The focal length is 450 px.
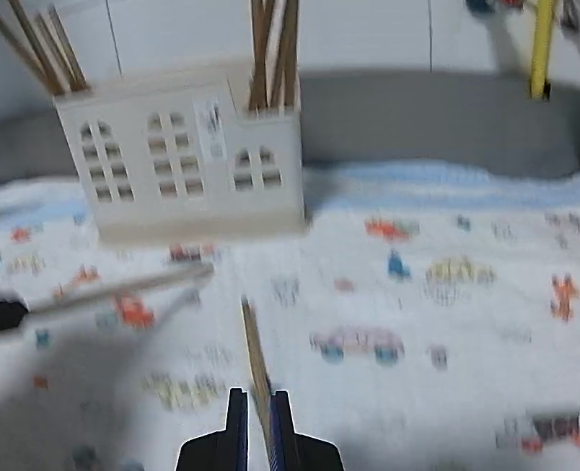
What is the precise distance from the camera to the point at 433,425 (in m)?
0.207

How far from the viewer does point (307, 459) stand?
0.087m

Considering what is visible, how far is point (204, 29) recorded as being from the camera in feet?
1.385

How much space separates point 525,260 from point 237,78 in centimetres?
25.9

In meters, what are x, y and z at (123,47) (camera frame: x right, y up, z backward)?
(-0.174, 0.209, -0.430)

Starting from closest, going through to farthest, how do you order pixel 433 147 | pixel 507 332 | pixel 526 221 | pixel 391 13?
1. pixel 507 332
2. pixel 526 221
3. pixel 391 13
4. pixel 433 147

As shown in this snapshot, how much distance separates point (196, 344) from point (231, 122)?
6.35 inches

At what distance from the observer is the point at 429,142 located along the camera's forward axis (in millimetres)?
451

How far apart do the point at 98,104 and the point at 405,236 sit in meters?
0.266

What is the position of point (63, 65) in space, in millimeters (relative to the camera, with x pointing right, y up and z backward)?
(-194, 157, -336)

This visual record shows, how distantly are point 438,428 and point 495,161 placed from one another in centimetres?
34.5

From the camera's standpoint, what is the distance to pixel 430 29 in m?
0.413

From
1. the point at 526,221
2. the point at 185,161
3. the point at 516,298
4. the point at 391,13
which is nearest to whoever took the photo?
the point at 516,298

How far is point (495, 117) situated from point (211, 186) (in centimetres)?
30.8

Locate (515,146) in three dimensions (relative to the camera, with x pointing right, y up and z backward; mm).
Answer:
(251, 105, -445)

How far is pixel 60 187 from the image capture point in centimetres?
46.2

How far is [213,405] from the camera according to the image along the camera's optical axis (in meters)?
0.228

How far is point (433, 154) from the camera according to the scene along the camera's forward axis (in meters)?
0.457

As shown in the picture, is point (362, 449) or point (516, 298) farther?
point (516, 298)

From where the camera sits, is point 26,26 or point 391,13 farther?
point 391,13

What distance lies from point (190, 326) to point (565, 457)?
24.3cm

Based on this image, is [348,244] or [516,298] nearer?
[516,298]

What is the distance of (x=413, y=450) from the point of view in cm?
19.6
